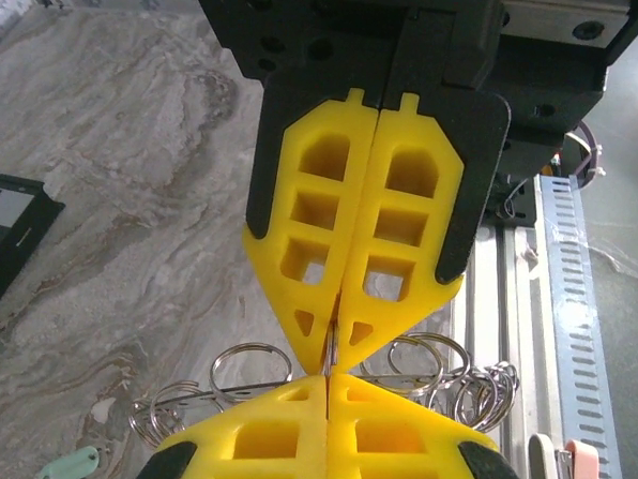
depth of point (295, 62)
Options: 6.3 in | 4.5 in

4.5 in

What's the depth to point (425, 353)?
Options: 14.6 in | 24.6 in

14.6 in

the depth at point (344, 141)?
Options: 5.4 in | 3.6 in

3.6 in

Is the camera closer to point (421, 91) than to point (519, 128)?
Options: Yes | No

Yes

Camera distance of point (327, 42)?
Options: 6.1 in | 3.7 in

3.7 in

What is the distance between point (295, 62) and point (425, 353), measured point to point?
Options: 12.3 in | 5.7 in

12.3 in

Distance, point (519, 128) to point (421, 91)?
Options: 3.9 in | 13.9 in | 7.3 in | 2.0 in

2.0 in

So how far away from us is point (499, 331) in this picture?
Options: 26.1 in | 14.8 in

14.8 in

